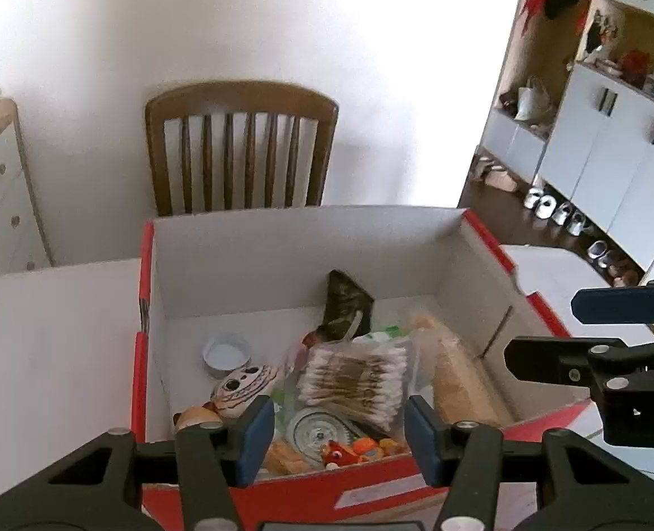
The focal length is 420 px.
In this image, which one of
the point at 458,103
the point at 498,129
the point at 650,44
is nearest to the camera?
the point at 458,103

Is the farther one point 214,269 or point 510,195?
point 510,195

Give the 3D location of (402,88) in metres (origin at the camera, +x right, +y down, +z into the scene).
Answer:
(0.196, -0.475, 1.043)

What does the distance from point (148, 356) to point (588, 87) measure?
251.7 centimetres

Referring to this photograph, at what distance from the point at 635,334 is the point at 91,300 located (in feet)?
2.08

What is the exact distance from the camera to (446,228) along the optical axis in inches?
14.78

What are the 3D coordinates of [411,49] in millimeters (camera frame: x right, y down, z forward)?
(213, -564, 976)

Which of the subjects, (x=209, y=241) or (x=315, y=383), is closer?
(x=315, y=383)

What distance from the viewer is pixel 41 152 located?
2.790 feet

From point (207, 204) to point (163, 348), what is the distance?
2.672 ft

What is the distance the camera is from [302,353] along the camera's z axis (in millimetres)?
314

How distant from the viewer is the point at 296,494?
0.18 meters

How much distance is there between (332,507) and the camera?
21.0 centimetres

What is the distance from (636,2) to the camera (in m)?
1.41

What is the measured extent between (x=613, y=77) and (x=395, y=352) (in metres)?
2.35

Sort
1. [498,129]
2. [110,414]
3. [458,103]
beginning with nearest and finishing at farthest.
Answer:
[110,414] < [458,103] < [498,129]

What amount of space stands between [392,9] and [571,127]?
1.72 metres

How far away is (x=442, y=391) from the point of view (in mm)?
270

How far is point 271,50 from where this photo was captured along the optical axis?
0.90 metres

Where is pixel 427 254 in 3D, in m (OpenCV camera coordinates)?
(0.094, -0.011, 0.389)

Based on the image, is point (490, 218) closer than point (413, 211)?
No

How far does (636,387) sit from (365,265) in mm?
297

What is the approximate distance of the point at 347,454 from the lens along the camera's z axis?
254 mm
